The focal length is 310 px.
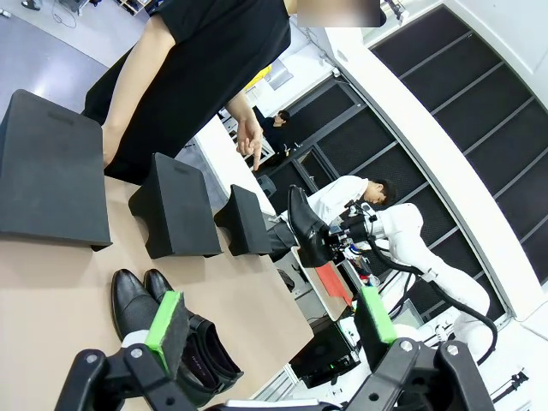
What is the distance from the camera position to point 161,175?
2.206ft

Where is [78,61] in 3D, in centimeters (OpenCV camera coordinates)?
(-196.0, -149.6, 242.9)

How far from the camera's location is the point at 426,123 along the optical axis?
13.061ft

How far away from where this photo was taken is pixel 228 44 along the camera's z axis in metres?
0.658

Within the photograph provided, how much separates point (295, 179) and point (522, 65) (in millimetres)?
4071

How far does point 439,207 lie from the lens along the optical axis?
405.4 cm

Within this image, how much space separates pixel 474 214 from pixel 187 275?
4.075m

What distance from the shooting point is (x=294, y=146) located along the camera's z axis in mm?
5024

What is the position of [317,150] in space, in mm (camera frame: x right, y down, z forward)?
(699, -958, 4876)

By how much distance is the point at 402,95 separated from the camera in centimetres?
416.8

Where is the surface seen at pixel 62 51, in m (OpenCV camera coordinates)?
(-2.041, -1.529, 2.218)

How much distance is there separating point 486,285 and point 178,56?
4.586 m

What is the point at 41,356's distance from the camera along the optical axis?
0.293 meters

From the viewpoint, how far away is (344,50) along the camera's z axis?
13.955 ft

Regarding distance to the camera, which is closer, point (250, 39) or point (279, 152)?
point (250, 39)

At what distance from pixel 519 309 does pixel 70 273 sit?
460.0 centimetres

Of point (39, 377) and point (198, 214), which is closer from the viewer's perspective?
point (39, 377)

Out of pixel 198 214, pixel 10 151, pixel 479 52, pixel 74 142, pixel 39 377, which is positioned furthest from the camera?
pixel 479 52

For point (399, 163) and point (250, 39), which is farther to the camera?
point (399, 163)

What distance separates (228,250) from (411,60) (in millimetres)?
4587

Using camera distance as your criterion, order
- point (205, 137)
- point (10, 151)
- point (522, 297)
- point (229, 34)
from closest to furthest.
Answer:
1. point (10, 151)
2. point (229, 34)
3. point (205, 137)
4. point (522, 297)

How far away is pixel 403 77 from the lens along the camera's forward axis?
415.9 centimetres

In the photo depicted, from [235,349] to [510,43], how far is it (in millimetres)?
4988
